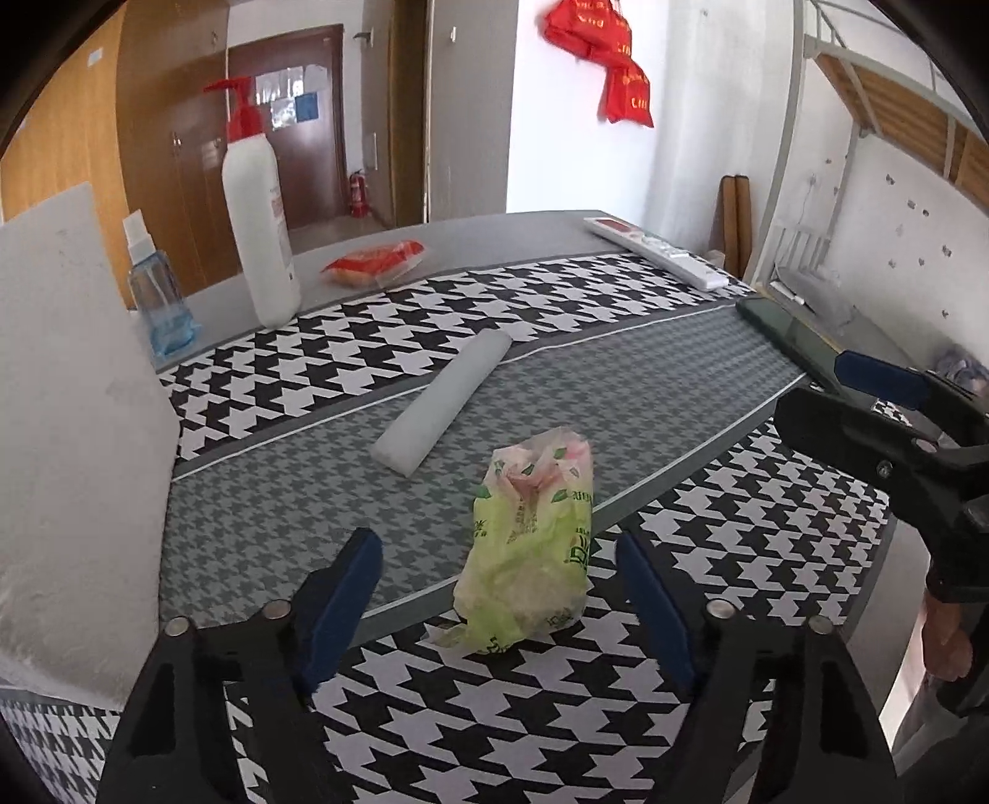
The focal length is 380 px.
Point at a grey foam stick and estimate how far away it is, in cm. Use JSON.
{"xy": [413, 433], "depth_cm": 16.6}
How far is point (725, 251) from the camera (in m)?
1.753
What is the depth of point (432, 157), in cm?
151.8
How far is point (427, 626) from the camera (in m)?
0.118
